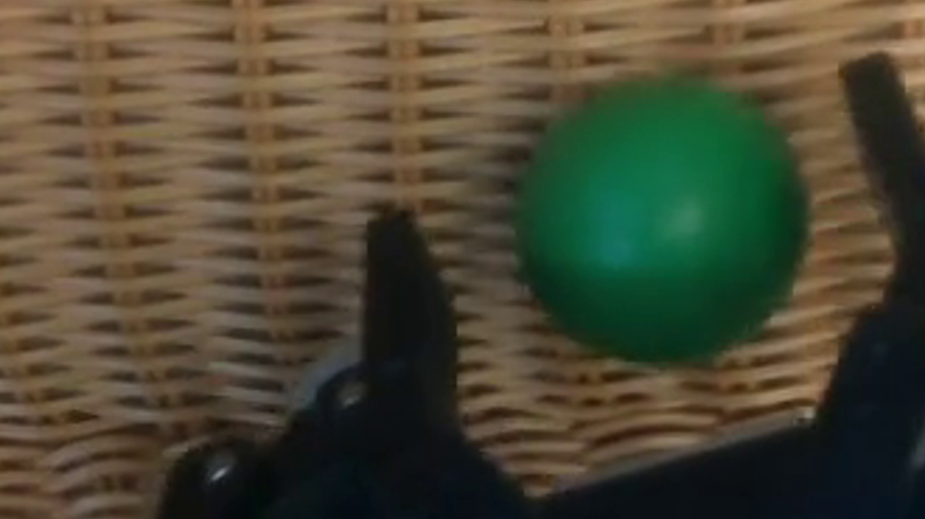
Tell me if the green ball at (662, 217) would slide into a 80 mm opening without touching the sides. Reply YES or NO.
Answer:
YES
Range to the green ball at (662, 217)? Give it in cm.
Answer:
24.0 cm
